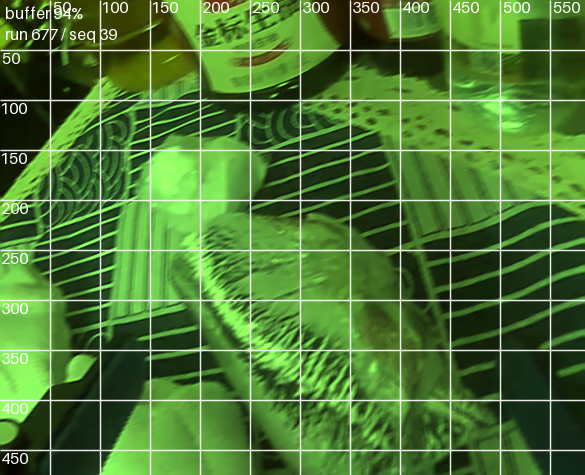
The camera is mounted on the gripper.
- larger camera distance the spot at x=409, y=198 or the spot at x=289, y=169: The spot at x=289, y=169
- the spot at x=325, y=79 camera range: 235 mm
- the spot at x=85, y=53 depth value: 406 mm
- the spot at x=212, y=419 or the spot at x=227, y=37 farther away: The spot at x=227, y=37
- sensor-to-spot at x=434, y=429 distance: 100 mm
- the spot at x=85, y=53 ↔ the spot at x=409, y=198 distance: 371 mm
